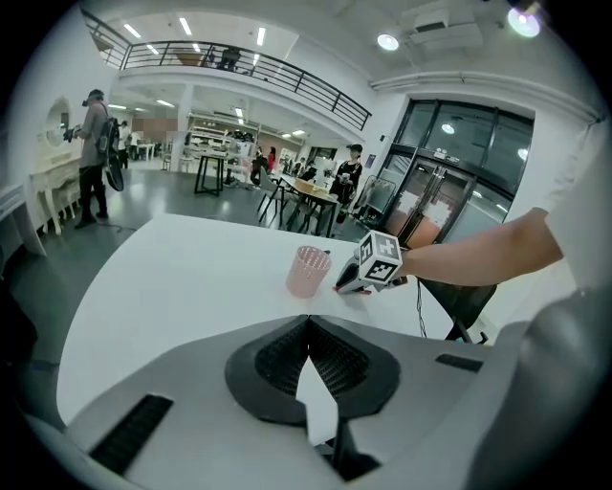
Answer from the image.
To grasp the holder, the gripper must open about 0.076 m.
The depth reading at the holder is 0.301 m.
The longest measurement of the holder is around 0.128 m.
